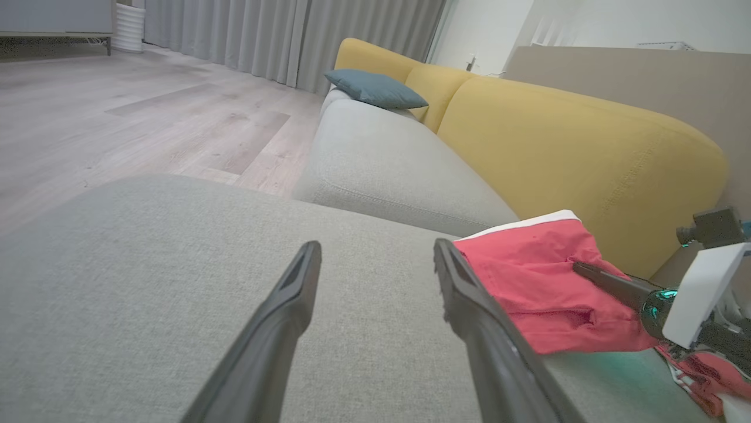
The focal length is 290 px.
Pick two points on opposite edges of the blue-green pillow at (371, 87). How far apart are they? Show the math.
Real span ≈ 65.1 cm
Opposite edges: (324, 73), (428, 104)
Apparent span = √((428 − 324)² + (104 − 73)²) = 109 px
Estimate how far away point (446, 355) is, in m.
0.235
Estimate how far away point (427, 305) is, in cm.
27.9
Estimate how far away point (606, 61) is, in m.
1.014
